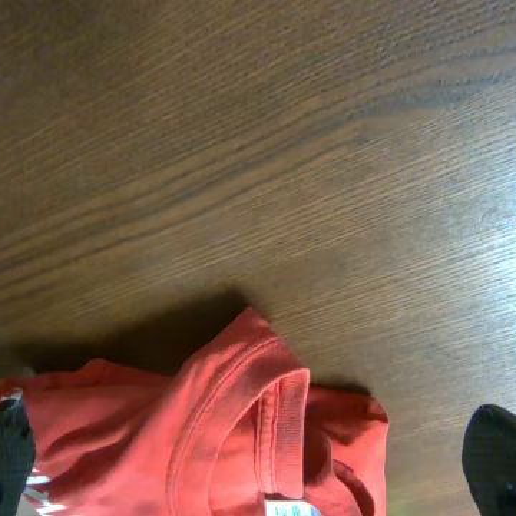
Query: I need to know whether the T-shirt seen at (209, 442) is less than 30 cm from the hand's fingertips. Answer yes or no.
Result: Yes.
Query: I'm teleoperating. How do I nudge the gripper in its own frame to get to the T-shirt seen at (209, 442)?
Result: 2.0 cm to the left, then 11.1 cm down, then 10.2 cm forward.
